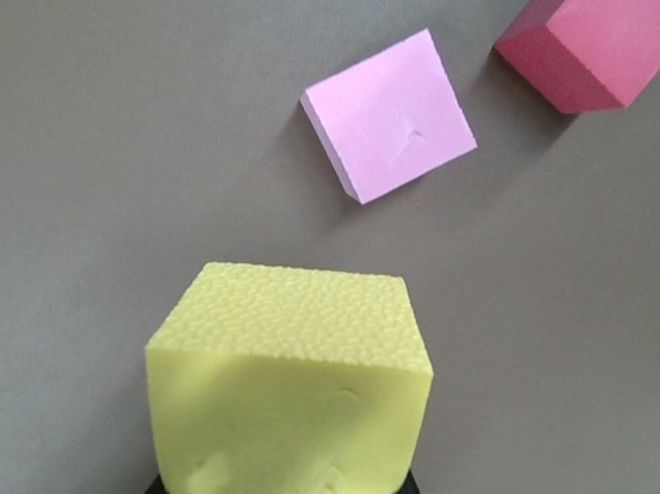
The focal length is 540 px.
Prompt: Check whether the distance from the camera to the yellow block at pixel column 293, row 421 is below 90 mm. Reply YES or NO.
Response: NO

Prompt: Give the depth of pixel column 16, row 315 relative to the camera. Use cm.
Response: The camera is 31.0 cm from pixel column 16, row 315.

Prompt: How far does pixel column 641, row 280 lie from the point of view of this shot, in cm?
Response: 35.2 cm or so.

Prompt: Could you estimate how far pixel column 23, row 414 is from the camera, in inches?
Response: Somewhere near 12.6 in.

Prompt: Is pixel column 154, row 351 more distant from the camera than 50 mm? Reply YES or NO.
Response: YES

